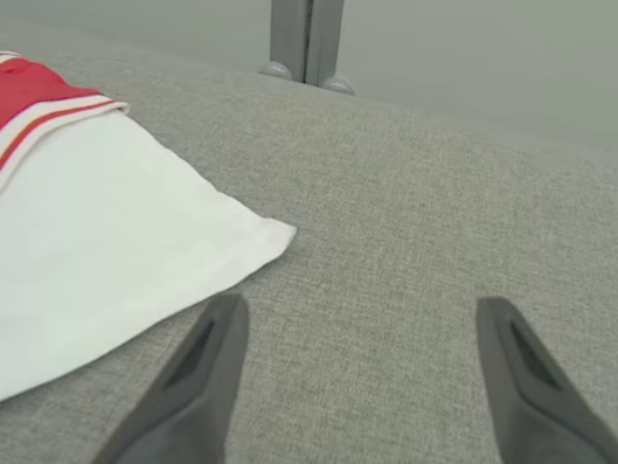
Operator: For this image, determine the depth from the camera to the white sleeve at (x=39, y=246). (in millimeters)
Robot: 204 millimetres
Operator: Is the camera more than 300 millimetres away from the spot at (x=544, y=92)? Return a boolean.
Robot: true
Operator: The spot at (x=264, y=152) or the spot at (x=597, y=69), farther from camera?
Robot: the spot at (x=597, y=69)
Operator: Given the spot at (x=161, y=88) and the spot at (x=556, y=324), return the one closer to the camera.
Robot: the spot at (x=556, y=324)
